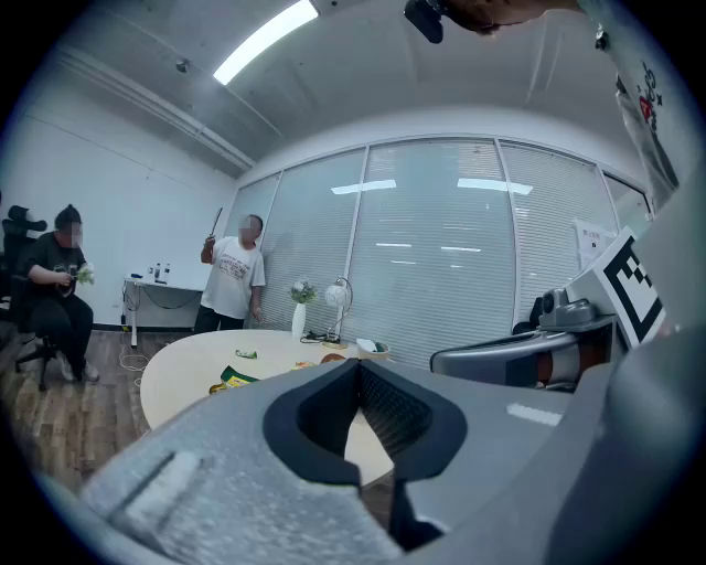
Tell me the distance from the camera to the green packet near 234,380.
Answer: 359 mm or so.
Can you see whether point 218,317 or point 243,215 is farther from the camera?
Answer: I think point 243,215.
Measure the green packet near 234,380 to point 238,188, straight line.
Answer: Just about 2930 mm.
